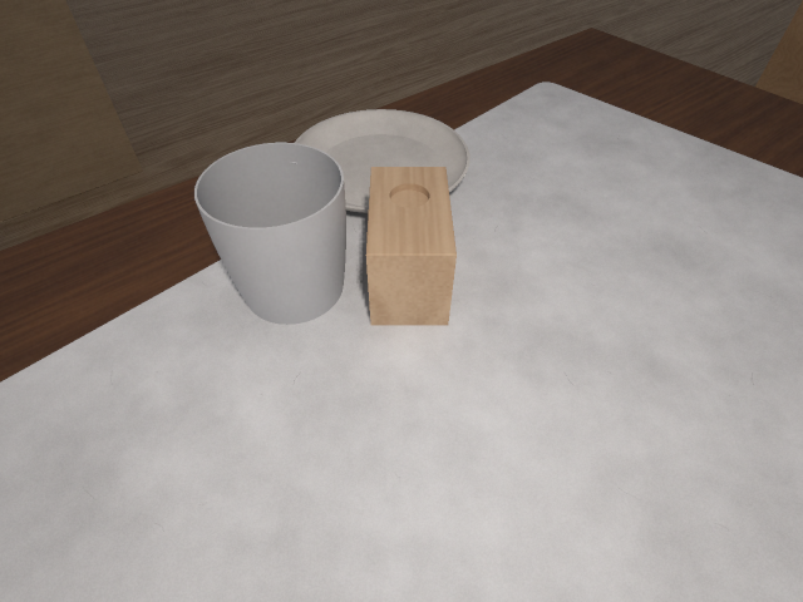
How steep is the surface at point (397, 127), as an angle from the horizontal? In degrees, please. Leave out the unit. 27
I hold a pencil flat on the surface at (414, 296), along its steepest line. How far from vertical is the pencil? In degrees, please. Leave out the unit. 0
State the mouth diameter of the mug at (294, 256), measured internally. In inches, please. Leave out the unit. 3.2
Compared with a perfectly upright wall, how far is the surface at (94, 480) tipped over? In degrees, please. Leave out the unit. 90
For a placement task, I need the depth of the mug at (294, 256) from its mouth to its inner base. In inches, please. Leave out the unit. 3.3
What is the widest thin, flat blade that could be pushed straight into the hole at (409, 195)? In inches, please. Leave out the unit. 1.0
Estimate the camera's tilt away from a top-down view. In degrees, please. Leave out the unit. 41
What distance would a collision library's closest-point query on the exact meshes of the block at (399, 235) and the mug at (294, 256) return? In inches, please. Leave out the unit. 0.5
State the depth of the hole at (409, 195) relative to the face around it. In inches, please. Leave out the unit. 0.2
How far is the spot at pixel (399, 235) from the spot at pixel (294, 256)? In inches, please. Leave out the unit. 2.4
